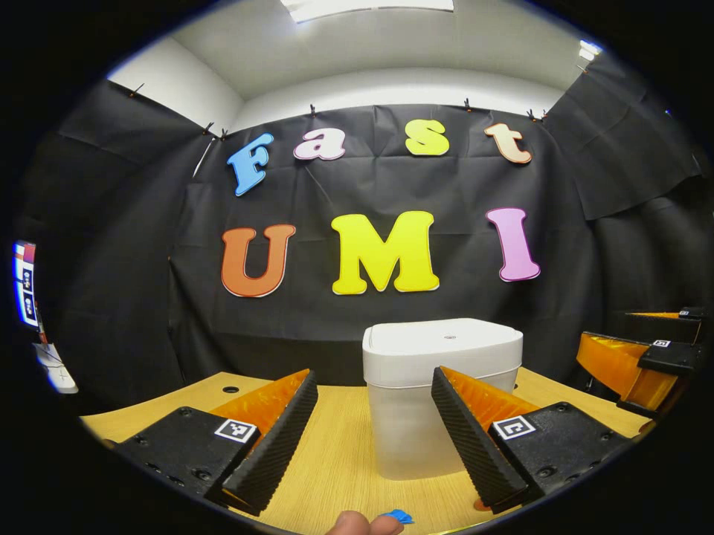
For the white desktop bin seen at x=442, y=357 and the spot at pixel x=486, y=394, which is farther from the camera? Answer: white desktop bin seen at x=442, y=357
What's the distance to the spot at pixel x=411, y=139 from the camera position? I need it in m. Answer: 0.799
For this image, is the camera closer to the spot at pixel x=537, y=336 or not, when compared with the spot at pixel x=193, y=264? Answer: Yes.
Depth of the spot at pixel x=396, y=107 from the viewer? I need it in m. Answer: 0.832
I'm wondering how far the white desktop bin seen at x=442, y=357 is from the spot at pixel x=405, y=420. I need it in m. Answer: 0.093
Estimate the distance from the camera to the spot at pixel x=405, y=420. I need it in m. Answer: 0.196
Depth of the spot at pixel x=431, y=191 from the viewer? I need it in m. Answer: 0.758
